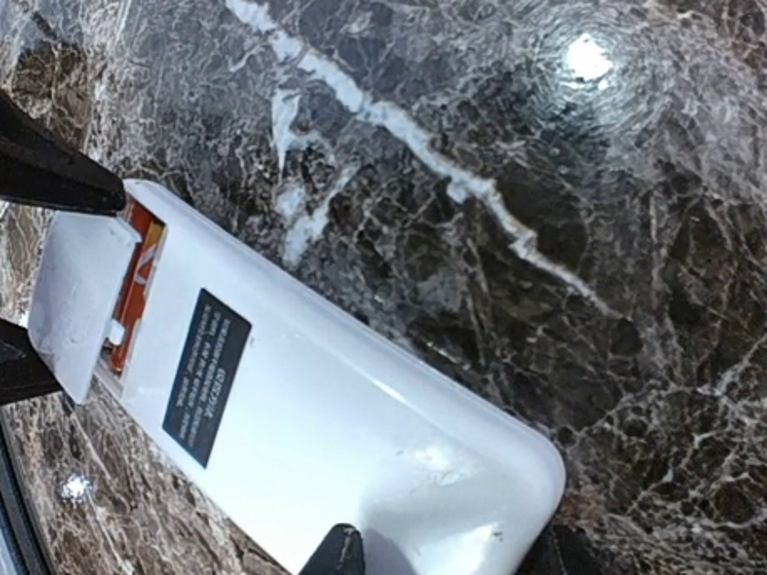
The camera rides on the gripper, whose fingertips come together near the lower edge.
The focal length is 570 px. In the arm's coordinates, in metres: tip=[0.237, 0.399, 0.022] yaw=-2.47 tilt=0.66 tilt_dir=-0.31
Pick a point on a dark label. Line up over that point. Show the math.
Dark label: pixel (219, 333)
Where the gripper would land: (452, 551)
Error right in the image ≈ -0.050 m
Error up in the image ≈ 0.038 m
Image right, in the arm's axes = (cos(yaw), sin(yaw)) = (cos(-2.47), sin(-2.47)) = (-0.783, -0.622)
Image up, in the arm's axes = (-sin(yaw), cos(yaw)) = (0.622, -0.783)
Move = error right * image right + error up * image up = -0.050 * (-0.783, -0.622) + 0.038 * (0.622, -0.783) = (0.063, 0.001) m
Target = tip + move = (0.237, 0.399) + (0.063, 0.001) = (0.300, 0.400) m
Distance to move = sqrt(0.063^2 + 0.001^2) = 0.063 m
Lined up before the move (within 0.02 m)? 0.063 >= 0.02, so no
